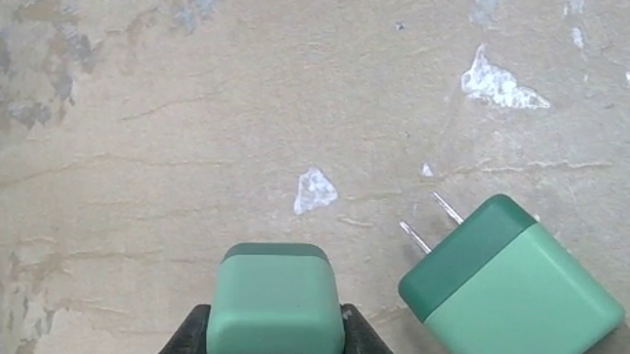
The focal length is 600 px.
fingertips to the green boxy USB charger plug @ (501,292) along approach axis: 0.8 cm
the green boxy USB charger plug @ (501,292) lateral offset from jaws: 5.9 cm right
